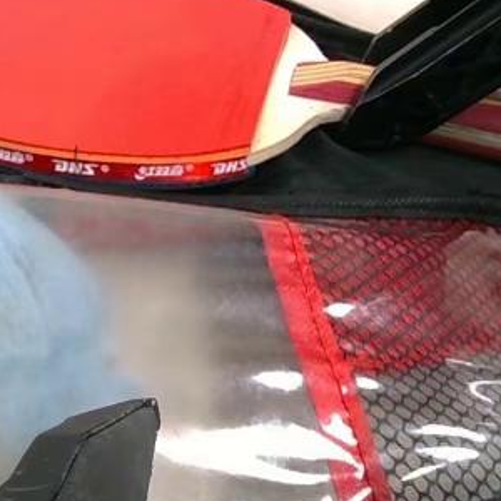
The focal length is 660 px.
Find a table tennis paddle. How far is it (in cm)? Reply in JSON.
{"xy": [84, 97], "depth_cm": 21.3}
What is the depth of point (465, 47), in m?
0.20
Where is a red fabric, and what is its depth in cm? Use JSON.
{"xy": [358, 478], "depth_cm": 13.7}
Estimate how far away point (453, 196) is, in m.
0.20
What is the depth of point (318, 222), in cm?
18.5
